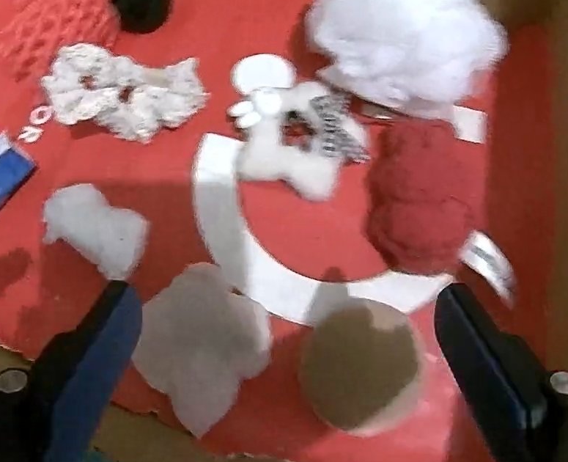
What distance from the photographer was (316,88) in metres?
0.209

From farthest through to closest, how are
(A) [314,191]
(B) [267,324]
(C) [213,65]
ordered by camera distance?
(C) [213,65] > (A) [314,191] > (B) [267,324]

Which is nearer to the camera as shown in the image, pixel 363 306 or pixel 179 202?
pixel 363 306

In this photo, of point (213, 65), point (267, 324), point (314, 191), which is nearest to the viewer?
point (267, 324)

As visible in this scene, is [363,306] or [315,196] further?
[315,196]

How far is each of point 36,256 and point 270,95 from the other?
0.448 feet

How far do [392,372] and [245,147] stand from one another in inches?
4.59

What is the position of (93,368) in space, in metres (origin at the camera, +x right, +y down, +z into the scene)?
(-0.039, 0.030, 0.085)

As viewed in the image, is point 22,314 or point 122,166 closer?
point 22,314

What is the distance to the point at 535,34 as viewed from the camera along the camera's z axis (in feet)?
0.708

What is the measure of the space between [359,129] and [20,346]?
0.184 m

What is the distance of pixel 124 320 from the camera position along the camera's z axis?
0.103 metres

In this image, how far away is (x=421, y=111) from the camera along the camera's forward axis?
19.6 cm

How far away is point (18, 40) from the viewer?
0.188m

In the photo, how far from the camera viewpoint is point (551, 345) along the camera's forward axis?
14.8cm

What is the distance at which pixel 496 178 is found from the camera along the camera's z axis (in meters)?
0.206

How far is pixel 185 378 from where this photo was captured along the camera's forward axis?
0.166 m

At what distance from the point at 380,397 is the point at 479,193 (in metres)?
0.109

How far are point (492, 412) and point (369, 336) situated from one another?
96 mm

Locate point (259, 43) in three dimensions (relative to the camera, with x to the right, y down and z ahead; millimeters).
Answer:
(-14, -104, 237)

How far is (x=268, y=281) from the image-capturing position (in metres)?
0.193

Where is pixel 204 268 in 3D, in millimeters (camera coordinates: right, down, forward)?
(-33, 16, 187)
